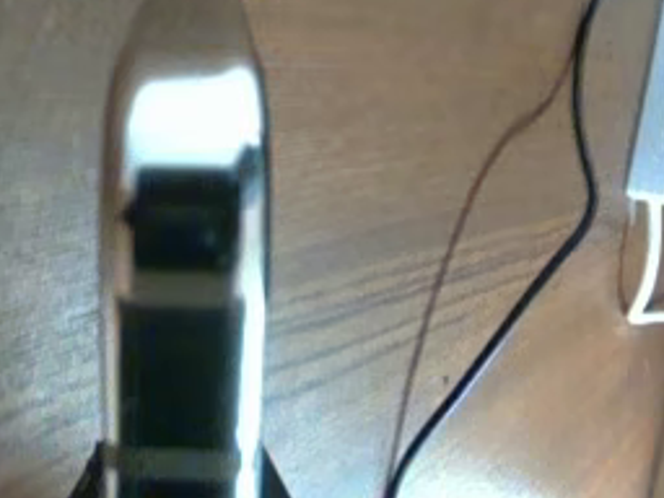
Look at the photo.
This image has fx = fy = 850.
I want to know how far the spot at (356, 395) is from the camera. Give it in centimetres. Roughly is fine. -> That's 30 centimetres.
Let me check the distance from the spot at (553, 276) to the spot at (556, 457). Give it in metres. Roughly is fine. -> Approximately 0.16 metres.
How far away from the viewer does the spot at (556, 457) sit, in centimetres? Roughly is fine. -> The spot at (556, 457) sits about 57 centimetres away.
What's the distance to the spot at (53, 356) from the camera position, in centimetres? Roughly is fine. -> 17 centimetres.
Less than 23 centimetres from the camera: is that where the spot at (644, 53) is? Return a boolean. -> false
